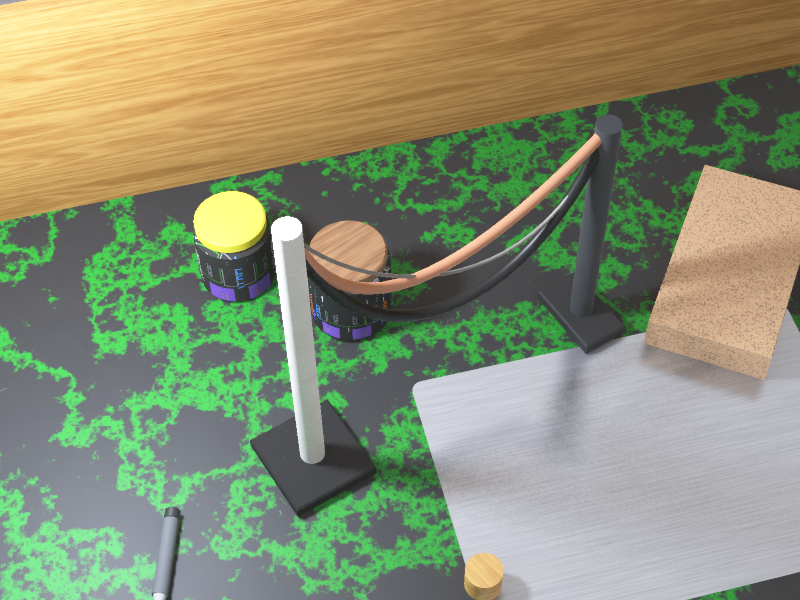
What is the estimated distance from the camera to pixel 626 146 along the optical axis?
1.754 m

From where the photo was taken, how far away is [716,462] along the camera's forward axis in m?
1.492

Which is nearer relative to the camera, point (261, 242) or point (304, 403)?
point (304, 403)

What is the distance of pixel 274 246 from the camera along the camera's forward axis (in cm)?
120.6

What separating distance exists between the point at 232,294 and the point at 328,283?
0.348 meters

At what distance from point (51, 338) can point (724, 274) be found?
0.738m

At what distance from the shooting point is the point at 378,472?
1.490m

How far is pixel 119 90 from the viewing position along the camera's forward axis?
62.25 inches

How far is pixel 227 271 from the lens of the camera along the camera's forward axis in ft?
5.155

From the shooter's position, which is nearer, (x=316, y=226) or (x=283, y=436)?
(x=283, y=436)

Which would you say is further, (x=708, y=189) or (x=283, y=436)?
(x=708, y=189)

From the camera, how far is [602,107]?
70.61 inches

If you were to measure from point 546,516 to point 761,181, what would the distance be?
48.6 centimetres

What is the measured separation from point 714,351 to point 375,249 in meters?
0.376

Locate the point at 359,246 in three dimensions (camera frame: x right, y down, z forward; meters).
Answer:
(-0.043, -0.056, 1.528)

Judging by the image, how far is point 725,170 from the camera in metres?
1.673

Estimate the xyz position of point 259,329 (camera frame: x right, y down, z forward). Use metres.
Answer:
(-0.154, 0.032, 1.599)
